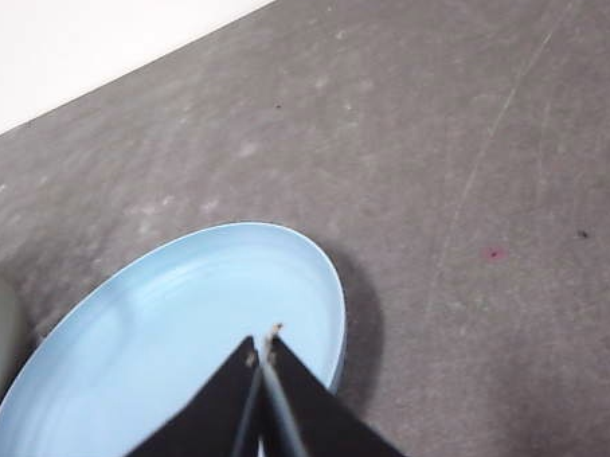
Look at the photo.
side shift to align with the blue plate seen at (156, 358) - 5.8 centimetres to the left
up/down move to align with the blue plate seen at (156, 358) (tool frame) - 11.4 centimetres down
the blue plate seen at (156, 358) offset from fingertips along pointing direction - 17.4 centimetres
